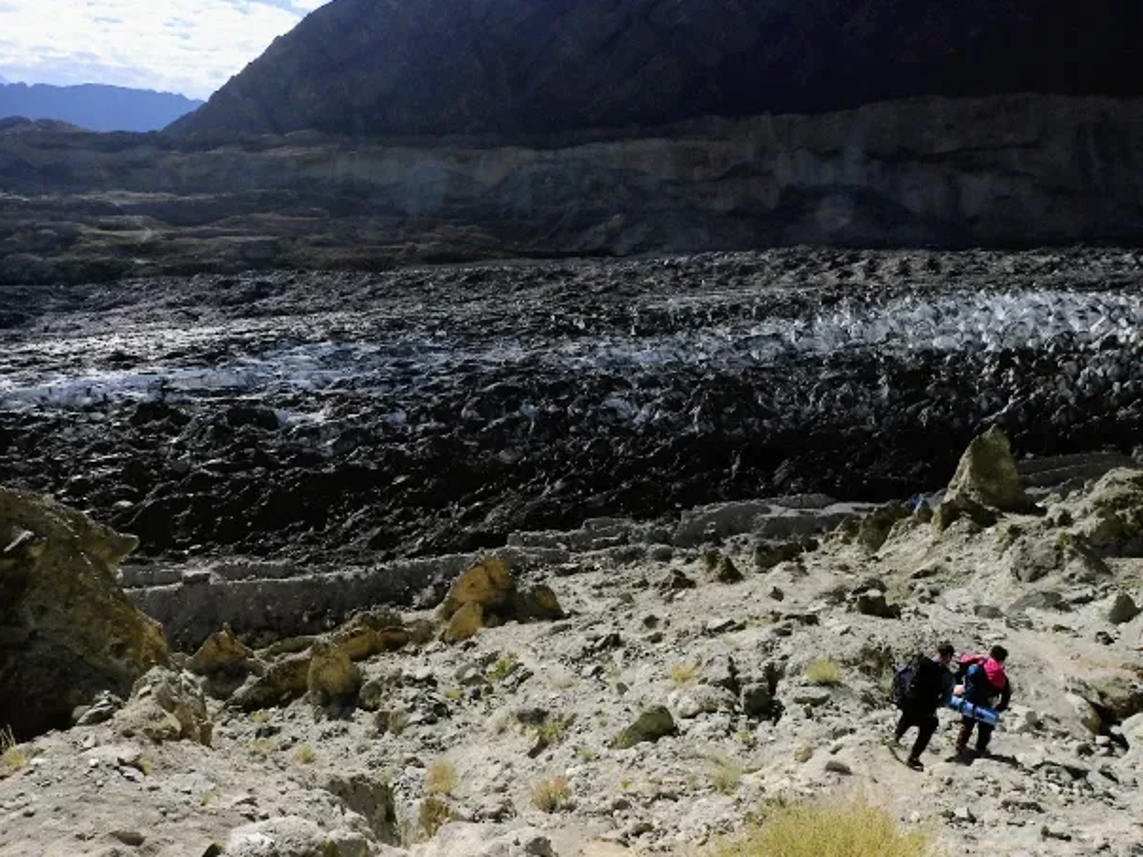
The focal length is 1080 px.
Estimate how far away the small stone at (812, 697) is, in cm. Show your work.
Edge pixels: (790, 693), (830, 697)
Actual size ≈ 32.0 cm
Size in pixels = √((830 - 790)² + (697 - 693)²) = 40 px
Distance = focal length × actual size / size in pixels = 1080 × 32.0 / 40 = 864.0 cm
